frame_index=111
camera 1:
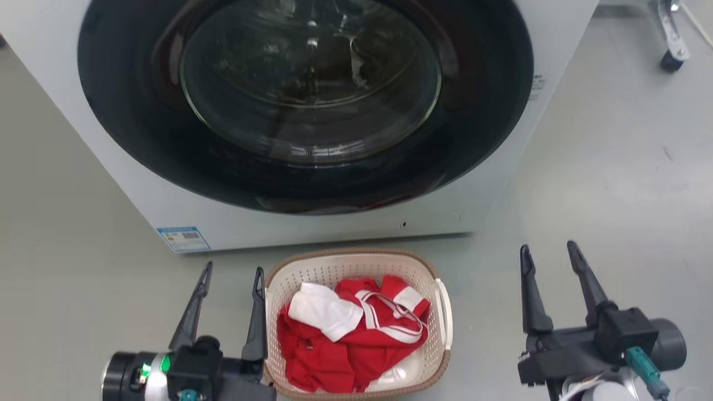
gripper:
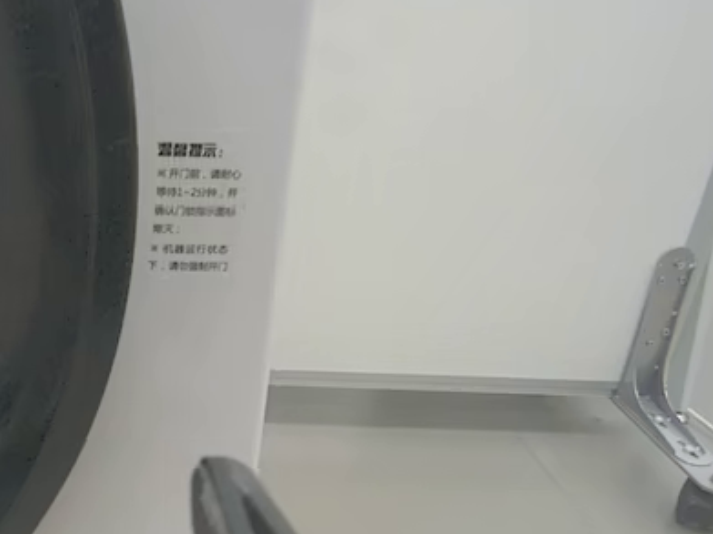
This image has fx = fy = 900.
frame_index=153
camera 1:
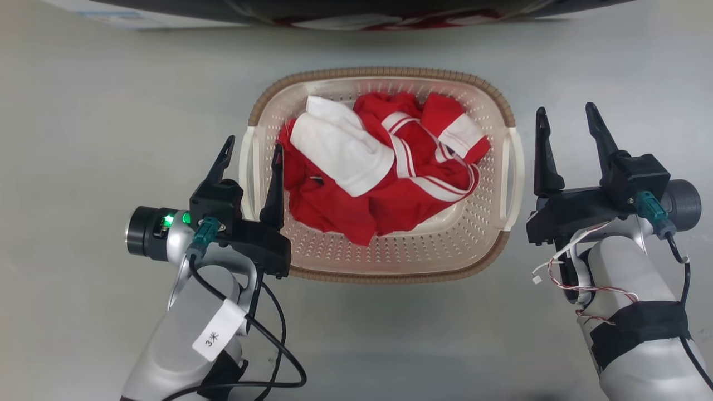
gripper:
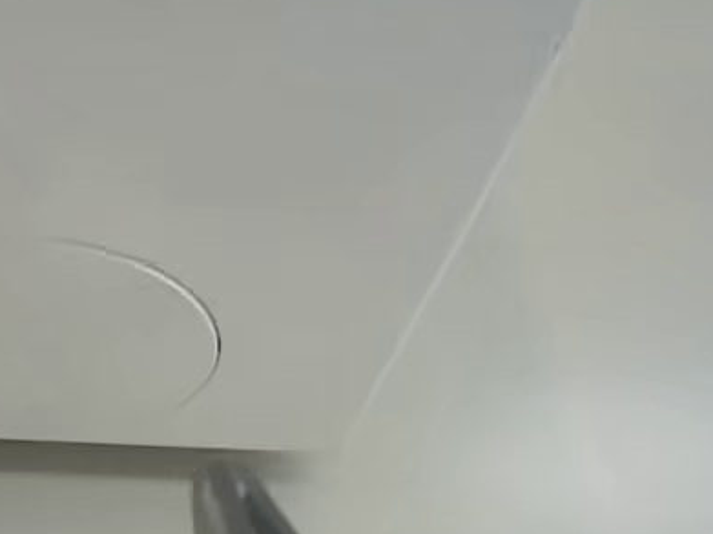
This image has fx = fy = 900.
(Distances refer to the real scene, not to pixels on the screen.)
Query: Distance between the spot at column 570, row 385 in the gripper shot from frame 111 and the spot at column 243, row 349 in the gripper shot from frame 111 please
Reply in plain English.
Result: The distance from the spot at column 570, row 385 in the gripper shot from frame 111 to the spot at column 243, row 349 in the gripper shot from frame 111 is 89.9 cm.
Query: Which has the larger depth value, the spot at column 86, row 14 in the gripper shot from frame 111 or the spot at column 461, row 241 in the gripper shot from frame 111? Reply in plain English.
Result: Ranking the spot at column 86, row 14 in the gripper shot from frame 111 and the spot at column 461, row 241 in the gripper shot from frame 111 by depth, the farther comes out as the spot at column 461, row 241 in the gripper shot from frame 111.
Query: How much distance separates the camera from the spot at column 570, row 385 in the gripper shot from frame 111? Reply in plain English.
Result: The spot at column 570, row 385 in the gripper shot from frame 111 is at a depth of 121.3 cm.
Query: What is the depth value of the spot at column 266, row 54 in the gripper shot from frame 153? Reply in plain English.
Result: The spot at column 266, row 54 in the gripper shot from frame 153 is at a depth of 23.2 cm.
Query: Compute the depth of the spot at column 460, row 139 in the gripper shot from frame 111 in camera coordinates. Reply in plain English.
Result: Along the camera's viewing axis, the spot at column 460, row 139 in the gripper shot from frame 111 is 106.3 cm out.
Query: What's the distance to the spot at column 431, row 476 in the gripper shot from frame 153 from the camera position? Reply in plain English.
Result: The camera's distance to the spot at column 431, row 476 in the gripper shot from frame 153 comes out to 39.8 cm.
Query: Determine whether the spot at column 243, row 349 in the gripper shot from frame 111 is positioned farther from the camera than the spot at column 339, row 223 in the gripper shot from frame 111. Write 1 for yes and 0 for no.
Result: 0
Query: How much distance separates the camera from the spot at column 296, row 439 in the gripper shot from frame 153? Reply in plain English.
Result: The spot at column 296, row 439 in the gripper shot from frame 153 lies at roughly 36.5 cm from the camera.
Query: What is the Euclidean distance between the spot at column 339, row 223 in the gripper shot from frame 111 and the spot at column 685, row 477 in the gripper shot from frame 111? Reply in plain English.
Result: The vector from the spot at column 339, row 223 in the gripper shot from frame 111 to the spot at column 685, row 477 in the gripper shot from frame 111 has a length of 50.8 cm.
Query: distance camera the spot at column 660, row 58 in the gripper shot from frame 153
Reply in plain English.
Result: In camera coordinates, the spot at column 660, row 58 in the gripper shot from frame 153 has a depth of 62.6 cm.
